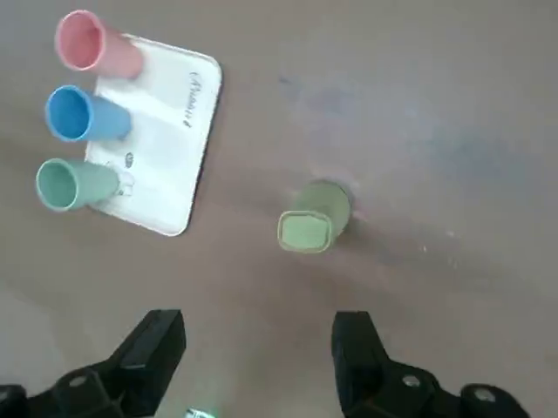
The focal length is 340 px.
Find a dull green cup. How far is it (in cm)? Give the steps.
Position in the image: (78, 191)
Edge pixels: (77, 160), (77, 208)
Size in the image = 208 - 160 = 48 px
Physical size ≈ 7.5 cm
Depth = focal length · physical size / size in the image = 340 · 7.5 / 48 = 53.1 cm
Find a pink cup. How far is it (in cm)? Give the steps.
Position in the image: (88, 45)
Edge pixels: (82, 71), (112, 30)
Size in the image = √((112 - 82)² + (71 - 30)²) = 51 px
Physical size ≈ 7.4 cm
Depth = focal length · physical size / size in the image = 340 · 7.4 / 51 = 49.3 cm
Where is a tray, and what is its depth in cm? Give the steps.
Position in the image: (171, 100)
Edge pixels: (126, 220), (168, 45)
Size in the image = √((168 - 126)² + (220 - 45)²) = 180 px
Physical size ≈ 31.1 cm
Depth = focal length · physical size / size in the image = 340 · 31.1 / 180 = 58.7 cm
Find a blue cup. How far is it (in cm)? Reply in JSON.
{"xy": [78, 115], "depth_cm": 53.9}
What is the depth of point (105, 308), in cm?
66.1
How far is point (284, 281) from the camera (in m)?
0.56
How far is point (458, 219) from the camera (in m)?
0.48
